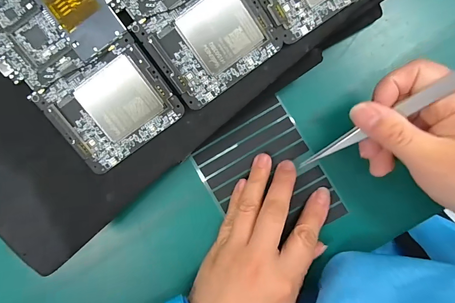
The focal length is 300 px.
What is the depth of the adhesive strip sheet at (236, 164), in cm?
25.9
